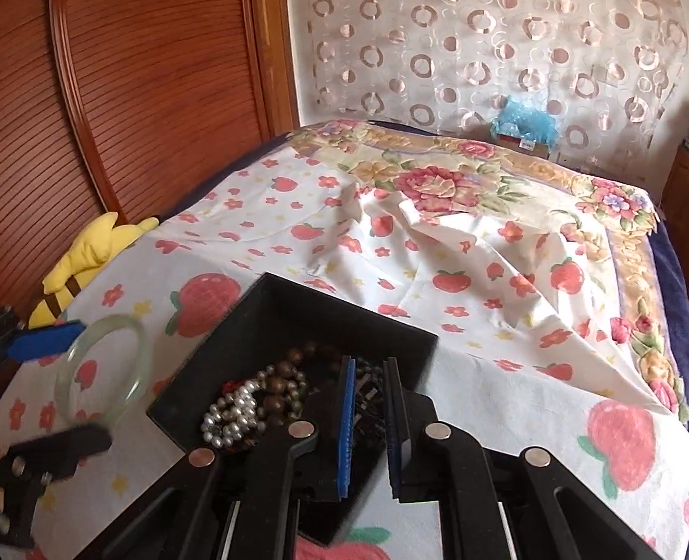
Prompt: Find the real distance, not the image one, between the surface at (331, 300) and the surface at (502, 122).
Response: ~71.2 inches

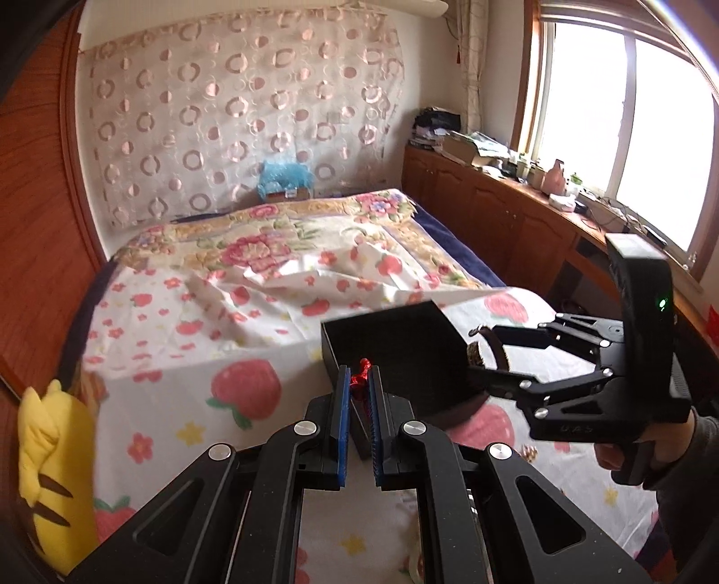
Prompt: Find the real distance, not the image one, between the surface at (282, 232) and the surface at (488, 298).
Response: ~35.9 inches

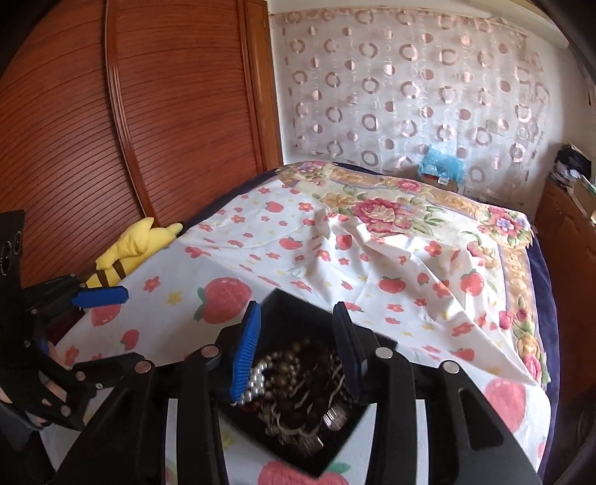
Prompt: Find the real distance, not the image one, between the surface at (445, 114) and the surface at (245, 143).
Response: ~57.8 inches

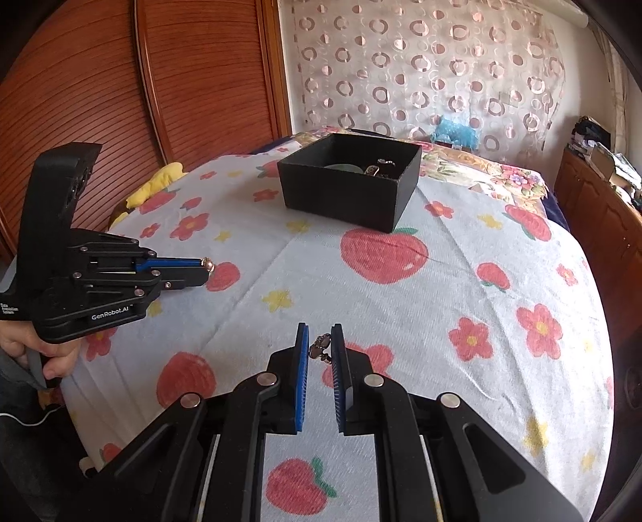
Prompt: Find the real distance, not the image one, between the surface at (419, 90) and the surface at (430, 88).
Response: ~3.6 inches

